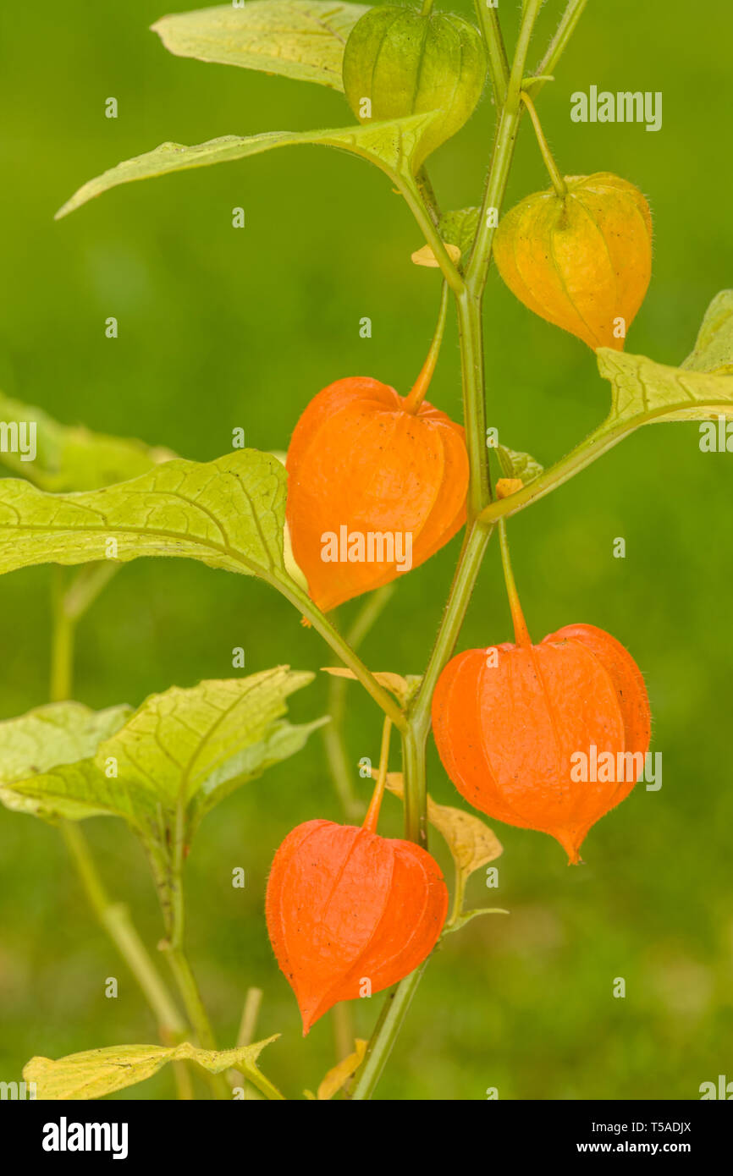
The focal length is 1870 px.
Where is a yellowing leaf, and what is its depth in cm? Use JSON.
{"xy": [135, 1068], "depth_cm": 44.2}
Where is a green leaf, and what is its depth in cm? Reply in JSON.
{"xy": [237, 147], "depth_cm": 38.3}
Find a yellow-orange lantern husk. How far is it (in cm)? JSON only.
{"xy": [543, 728], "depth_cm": 42.7}
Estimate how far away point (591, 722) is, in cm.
43.1
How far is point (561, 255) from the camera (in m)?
0.43
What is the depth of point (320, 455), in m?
0.43
